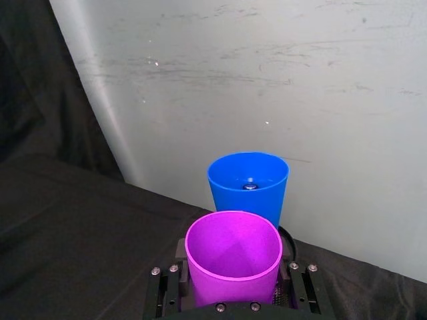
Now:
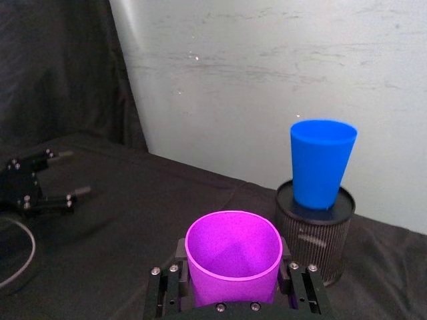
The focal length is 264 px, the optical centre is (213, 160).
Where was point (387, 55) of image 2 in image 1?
[356, 53]
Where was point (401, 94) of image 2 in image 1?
[374, 96]
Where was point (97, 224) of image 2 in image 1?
[20, 276]
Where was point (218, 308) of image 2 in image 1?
on the gripper
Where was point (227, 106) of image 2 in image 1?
[194, 114]
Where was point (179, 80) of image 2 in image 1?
[141, 88]
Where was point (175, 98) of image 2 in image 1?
[140, 107]
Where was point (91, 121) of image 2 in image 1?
[48, 139]
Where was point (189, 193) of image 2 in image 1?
[134, 227]
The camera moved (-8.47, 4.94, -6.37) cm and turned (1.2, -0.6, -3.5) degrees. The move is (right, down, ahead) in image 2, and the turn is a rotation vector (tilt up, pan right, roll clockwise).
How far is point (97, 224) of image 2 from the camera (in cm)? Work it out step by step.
Same point in image 1: (20, 276)
Lens distortion: small
With the camera's turn undone = (20, 276) rotated by (-1.2, 0.6, 3.5) degrees = (16, 270)
Shift in x = 16 - 97 = -81 px
Pixels from centre = 16 - 213 = -197 px
Depth = (focal length * move right - pixels from centre * move ahead) / shift = (264 * (-8.47) - (-197) * (-6.37)) / (-81) = (-2236.08 - 1254.89) / (-81) = -3490.97 / (-81) = 43.1 cm
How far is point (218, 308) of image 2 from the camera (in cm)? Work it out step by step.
Same point in image 1: it moves with the camera, so can't triangulate
Estimated depth ~ 10.3 cm
